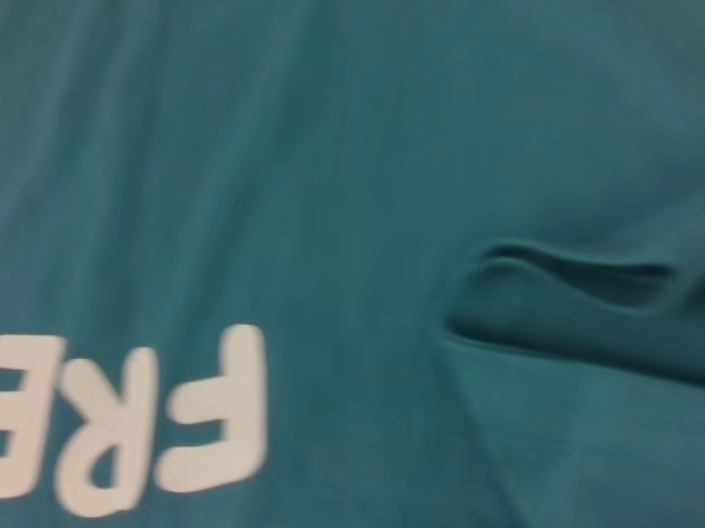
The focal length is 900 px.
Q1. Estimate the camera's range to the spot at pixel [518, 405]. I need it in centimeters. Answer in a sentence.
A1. The spot at pixel [518, 405] lies at roughly 23.2 centimeters from the camera.

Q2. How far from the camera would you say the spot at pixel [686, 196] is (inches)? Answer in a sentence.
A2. From the viewpoint of this photo, the spot at pixel [686, 196] is 9.4 inches away.

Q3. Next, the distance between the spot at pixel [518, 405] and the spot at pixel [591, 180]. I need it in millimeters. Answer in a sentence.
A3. The real-world distance between the spot at pixel [518, 405] and the spot at pixel [591, 180] is approximately 67 millimeters.

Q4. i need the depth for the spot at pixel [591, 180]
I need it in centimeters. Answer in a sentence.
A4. The spot at pixel [591, 180] sits 25.1 centimeters from the camera.

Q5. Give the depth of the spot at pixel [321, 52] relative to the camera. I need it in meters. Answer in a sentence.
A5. The distance from the camera to the spot at pixel [321, 52] is 0.306 meters.

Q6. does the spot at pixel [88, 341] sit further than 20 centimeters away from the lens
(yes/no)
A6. Yes

